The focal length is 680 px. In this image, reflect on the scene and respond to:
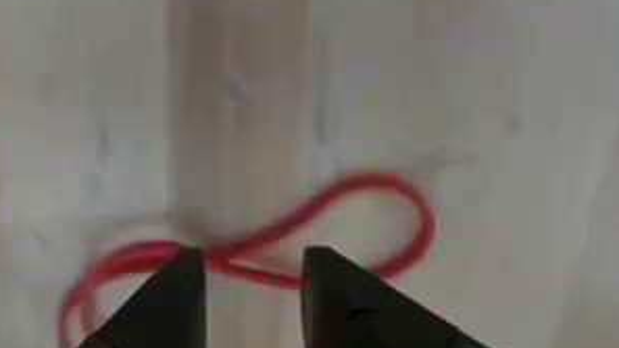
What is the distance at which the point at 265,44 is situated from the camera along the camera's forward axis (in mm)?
132

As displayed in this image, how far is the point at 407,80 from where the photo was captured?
0.144 metres

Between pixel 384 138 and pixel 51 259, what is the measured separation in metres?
0.078

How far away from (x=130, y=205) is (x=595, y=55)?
0.102 m

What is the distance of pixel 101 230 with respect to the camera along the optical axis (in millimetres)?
144

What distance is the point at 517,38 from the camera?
145mm

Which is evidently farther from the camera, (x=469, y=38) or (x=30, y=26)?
(x=469, y=38)

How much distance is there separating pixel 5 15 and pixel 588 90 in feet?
0.397

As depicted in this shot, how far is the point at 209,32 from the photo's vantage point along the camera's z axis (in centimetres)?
12.8

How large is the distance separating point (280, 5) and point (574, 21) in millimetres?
60

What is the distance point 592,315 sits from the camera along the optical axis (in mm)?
190

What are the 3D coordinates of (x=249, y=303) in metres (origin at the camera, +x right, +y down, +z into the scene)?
(-0.015, 0.031, 0.163)

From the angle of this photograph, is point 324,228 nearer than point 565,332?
Yes

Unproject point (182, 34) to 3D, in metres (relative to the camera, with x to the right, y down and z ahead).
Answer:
(-0.025, -0.027, 0.127)

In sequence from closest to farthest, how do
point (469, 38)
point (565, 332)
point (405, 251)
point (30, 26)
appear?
point (30, 26) → point (469, 38) → point (405, 251) → point (565, 332)

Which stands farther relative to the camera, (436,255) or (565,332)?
(565,332)

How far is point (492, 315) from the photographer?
182mm

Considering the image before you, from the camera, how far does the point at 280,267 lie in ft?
0.525

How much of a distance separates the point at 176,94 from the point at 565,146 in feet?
0.287

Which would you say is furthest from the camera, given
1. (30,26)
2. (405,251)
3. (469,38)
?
(405,251)

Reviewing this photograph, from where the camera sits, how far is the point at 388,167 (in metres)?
0.153

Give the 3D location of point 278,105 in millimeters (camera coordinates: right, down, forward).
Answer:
(-7, -14, 139)
